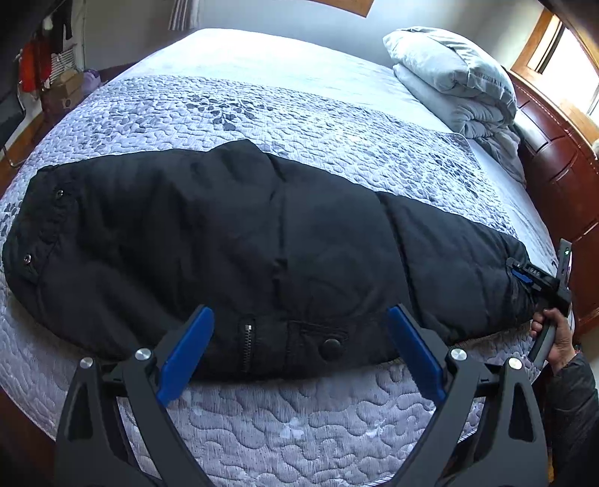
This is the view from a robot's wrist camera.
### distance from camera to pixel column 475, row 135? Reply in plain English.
Pixel column 475, row 135 appears at a camera distance of 74.6 cm.

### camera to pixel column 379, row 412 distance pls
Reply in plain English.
Judging by eye, pixel column 379, row 412 is 18.0 cm from the camera.

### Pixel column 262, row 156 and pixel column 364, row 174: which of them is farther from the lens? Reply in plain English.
Measured from the camera, the farther of pixel column 262, row 156 and pixel column 364, row 174 is pixel column 364, row 174.

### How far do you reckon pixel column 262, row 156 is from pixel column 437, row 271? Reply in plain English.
Pixel column 262, row 156 and pixel column 437, row 271 sit about 25.4 cm from each other.

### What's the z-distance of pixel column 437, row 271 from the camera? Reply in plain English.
The range from the camera to pixel column 437, row 271 is 25.3 cm.

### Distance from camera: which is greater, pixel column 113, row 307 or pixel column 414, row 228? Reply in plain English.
Between pixel column 414, row 228 and pixel column 113, row 307, the one that lies farther from the camera is pixel column 414, row 228.

